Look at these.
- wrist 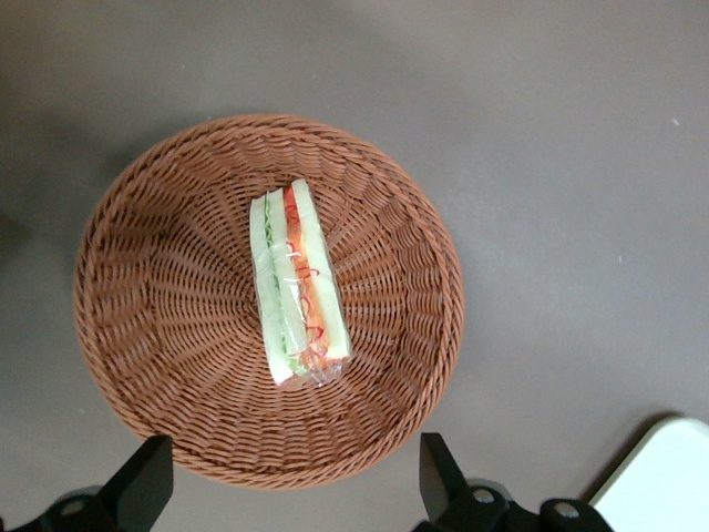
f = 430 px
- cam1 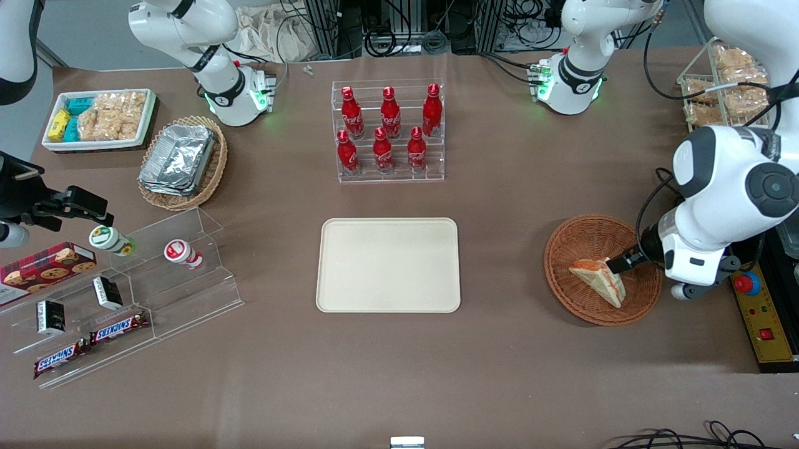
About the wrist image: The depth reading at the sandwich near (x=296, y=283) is 268 mm.
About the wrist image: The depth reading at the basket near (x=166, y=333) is 364 mm.
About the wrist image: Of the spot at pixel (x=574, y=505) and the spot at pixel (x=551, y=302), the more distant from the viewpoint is the spot at pixel (x=551, y=302).
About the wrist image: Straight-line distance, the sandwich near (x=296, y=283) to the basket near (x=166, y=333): 164 mm.
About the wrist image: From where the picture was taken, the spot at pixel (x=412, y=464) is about 410 mm away.
